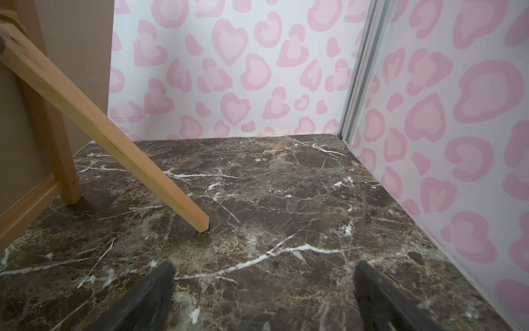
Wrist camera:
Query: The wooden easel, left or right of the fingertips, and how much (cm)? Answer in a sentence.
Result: Measured left/right from the fingertips, the wooden easel sits 15.6 cm left.
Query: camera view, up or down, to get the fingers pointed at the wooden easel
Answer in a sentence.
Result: To point right at the wooden easel, the image-frame shift for the gripper is up.
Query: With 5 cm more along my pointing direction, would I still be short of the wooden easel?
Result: Yep
